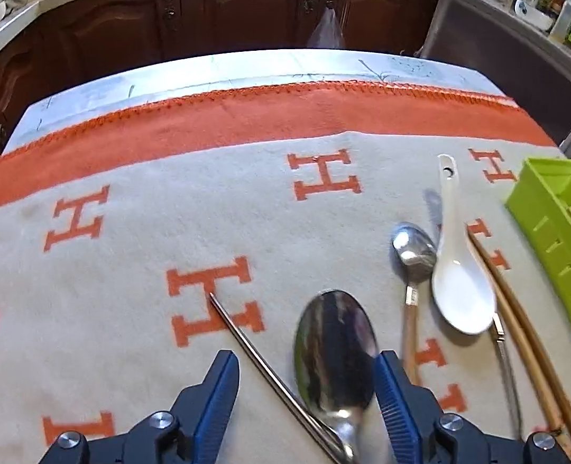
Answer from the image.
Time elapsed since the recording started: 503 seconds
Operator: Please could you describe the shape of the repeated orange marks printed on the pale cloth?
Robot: Like a letter H or I
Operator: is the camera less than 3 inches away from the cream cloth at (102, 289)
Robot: No
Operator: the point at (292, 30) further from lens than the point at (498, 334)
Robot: Yes
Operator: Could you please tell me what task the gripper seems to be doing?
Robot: Picking up a metal utensil
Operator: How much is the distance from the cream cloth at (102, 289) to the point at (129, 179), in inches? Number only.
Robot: 3.3
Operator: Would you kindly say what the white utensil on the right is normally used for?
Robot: It is normally used for eating or serving soup and other food.
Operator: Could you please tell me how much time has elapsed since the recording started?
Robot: 503 seconds have elapsed since the recording started.
